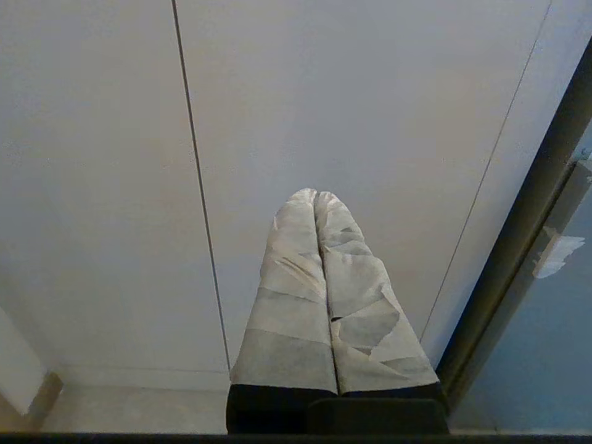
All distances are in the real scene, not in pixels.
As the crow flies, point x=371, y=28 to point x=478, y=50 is 0.164m.
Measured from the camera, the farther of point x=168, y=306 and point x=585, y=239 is point x=168, y=306.
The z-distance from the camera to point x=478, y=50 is 0.605m.
